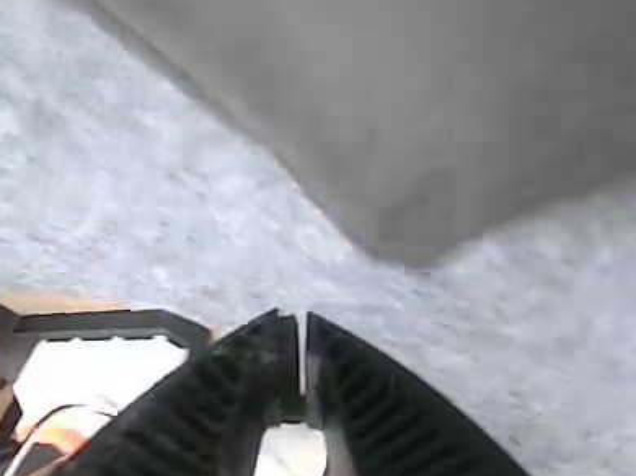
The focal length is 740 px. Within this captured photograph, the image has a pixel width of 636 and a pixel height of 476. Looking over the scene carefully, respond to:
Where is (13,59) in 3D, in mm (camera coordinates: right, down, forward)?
(-58, -34, 144)

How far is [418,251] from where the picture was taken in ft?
0.515

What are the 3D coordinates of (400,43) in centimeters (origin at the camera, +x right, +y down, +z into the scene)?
(1.3, -3.2, 12.0)

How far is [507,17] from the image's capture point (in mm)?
112

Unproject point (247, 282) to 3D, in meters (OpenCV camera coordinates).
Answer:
(-0.017, 0.011, 0.182)

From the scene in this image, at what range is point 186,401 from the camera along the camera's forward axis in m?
0.107

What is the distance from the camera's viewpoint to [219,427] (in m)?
0.103

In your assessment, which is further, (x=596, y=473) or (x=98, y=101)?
(x=596, y=473)

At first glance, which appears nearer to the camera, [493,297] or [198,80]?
[198,80]

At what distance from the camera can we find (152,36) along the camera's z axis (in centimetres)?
13.2

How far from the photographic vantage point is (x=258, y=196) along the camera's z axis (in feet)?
0.514

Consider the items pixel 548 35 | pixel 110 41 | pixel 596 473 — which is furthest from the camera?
pixel 596 473

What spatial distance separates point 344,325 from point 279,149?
5.7cm

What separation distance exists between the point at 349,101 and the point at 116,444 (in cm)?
6.9

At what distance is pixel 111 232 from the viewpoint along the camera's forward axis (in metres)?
0.179

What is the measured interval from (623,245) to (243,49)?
8.1 centimetres

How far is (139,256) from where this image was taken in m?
0.184

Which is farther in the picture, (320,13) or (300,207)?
(300,207)

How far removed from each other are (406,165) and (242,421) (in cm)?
5.9

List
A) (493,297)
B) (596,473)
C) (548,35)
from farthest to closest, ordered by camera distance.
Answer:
(596,473) → (493,297) → (548,35)

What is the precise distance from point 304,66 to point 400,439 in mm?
65

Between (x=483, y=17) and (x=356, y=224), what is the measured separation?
0.055 metres

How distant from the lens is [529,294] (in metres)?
0.159
